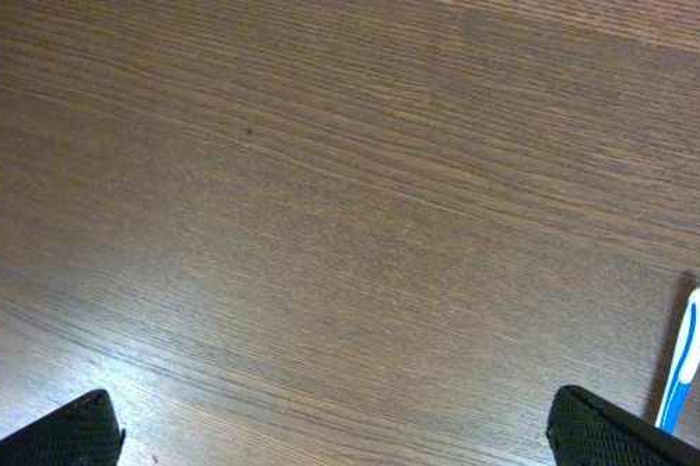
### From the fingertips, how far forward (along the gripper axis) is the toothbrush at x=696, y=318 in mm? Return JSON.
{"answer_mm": 122}

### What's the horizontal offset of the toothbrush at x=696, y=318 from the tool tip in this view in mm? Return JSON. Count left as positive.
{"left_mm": -184}

